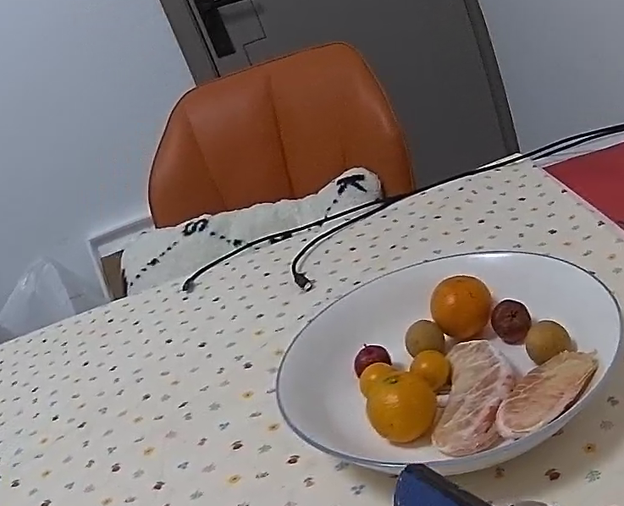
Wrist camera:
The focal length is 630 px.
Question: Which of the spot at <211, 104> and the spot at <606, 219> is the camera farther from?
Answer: The spot at <211, 104>.

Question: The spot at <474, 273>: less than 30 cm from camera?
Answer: Nope.

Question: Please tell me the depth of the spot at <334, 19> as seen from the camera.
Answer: About 176.7 cm.

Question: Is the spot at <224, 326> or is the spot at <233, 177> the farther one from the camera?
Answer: The spot at <233, 177>.

